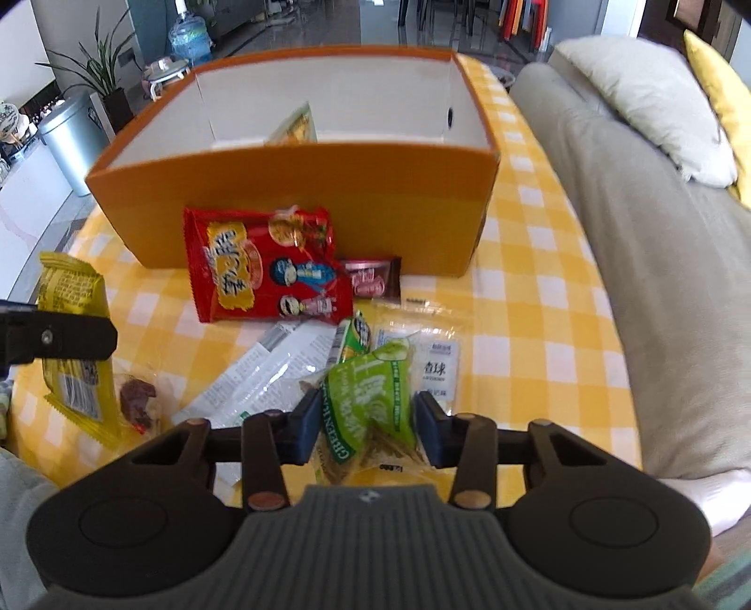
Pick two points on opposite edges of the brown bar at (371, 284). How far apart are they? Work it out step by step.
Physical size ≈ 2.8 cm
Edge pixels: (371, 260), (371, 299)
Size in pixels = 299 - 260 = 39 px
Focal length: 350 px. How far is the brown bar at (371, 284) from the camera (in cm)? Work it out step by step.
Depth = focal length · physical size / size in pixels = 350 · 2.8 / 39 = 25.1 cm
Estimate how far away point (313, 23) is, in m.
2.239
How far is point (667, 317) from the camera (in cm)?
30.7
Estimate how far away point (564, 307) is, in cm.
25.4
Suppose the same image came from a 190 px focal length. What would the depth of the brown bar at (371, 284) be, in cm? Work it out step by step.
Depth = focal length · physical size / size in pixels = 190 · 2.8 / 39 = 13.6 cm
